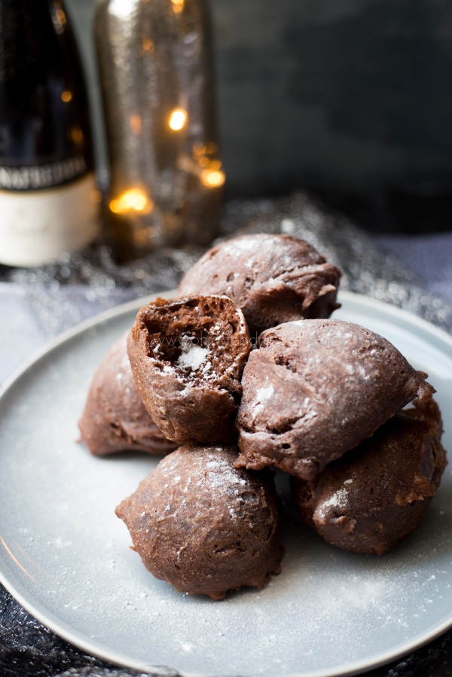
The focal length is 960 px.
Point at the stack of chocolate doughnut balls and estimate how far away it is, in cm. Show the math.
Location: (261, 418)
Edges: (113, 349), (429, 499)
Span in pixels = √((429 − 113)² + (499 − 349)²) = 350 px
True span ≈ 12.5 cm
Distance = focal length × true span ÷ span in pixels = 960 × 12.5 ÷ 350 = 34.3 cm
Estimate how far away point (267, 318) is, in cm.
37.8
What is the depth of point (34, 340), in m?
0.496
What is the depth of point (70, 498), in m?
0.385
